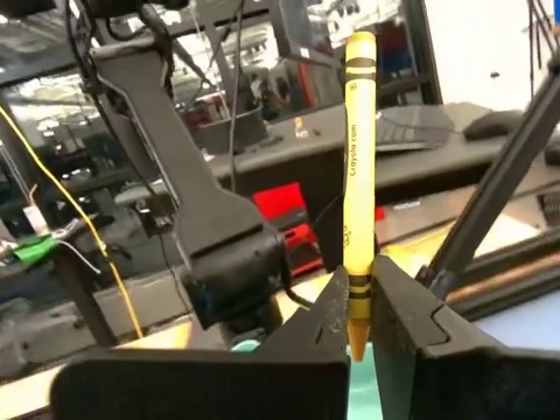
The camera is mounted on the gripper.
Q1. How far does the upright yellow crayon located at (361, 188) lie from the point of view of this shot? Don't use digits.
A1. nine centimetres

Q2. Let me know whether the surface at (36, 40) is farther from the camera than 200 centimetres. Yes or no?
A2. yes

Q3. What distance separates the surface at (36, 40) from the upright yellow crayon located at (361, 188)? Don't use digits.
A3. three hundred thirty-nine centimetres

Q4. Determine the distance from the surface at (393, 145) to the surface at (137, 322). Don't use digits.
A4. two hundred centimetres

